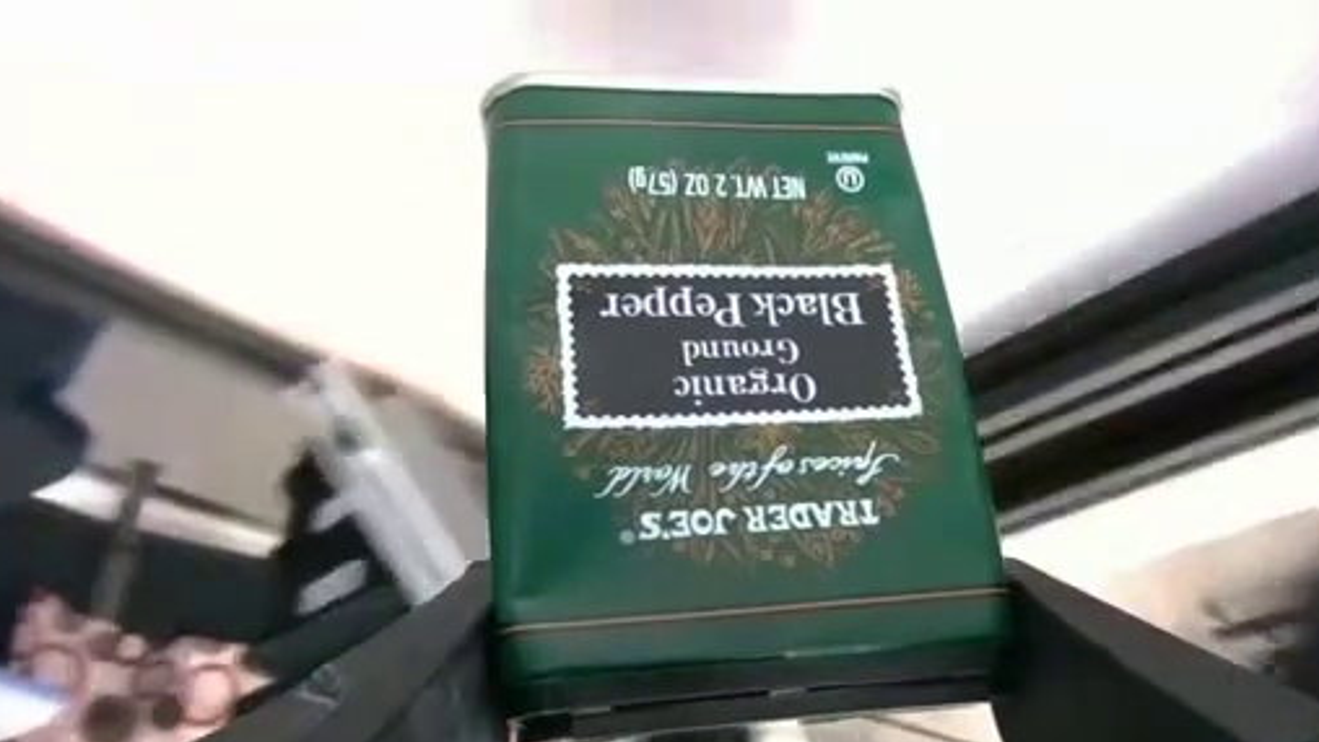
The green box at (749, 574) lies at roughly 0.09m from the camera.
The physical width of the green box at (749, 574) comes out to 0.06m.
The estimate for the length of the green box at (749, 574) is 0.08m.
